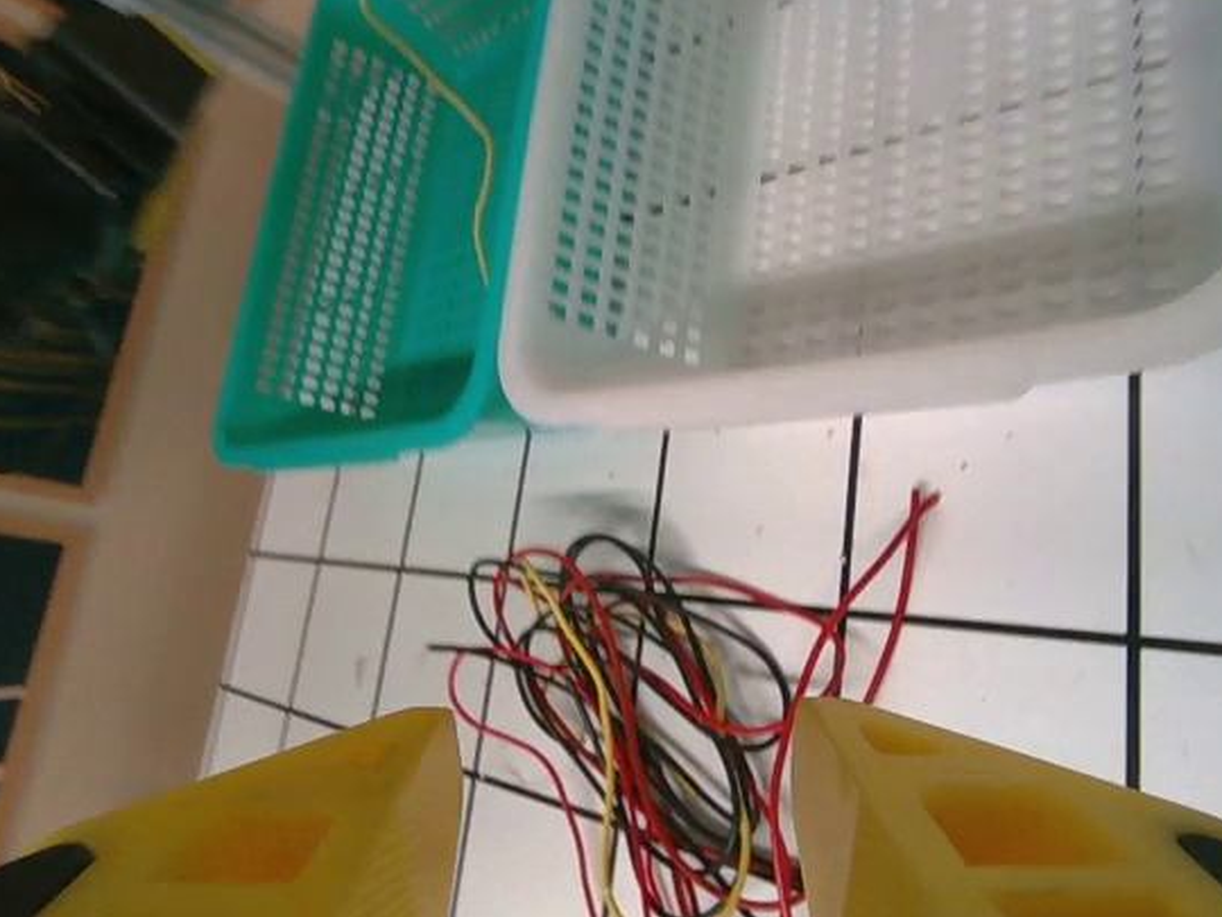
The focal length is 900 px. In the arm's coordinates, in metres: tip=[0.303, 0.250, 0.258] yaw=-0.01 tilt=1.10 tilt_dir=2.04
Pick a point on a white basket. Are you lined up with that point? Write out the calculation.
White basket: pixel (897, 139)
Going straight down, the gripper lands at: (1197, 803)
Gap right in the picture ≈ -0.040 m
Gap up in the picture ≈ 0.263 m
Picture right, in the arm's axes = (cos(yaw), sin(yaw)) = (cos(-0.01), sin(-0.01)) = (1.000, -0.010)
Picture up, in the arm's axes = (-sin(yaw), cos(yaw)) = (0.010, 1.000)
Move = gap right · picture right + gap up · picture up = -0.040 · (1.000, -0.010) + 0.263 · (0.010, 1.000) = (-0.037, 0.263) m
New position = tip + move = (0.303, 0.250) + (-0.037, 0.263) = (0.266, 0.513) m
Length of the move = √((-0.037)² + 0.263²) = 0.266 m
Lined up (within 0.02 m)? 0.266 ≥ 0.02, so no
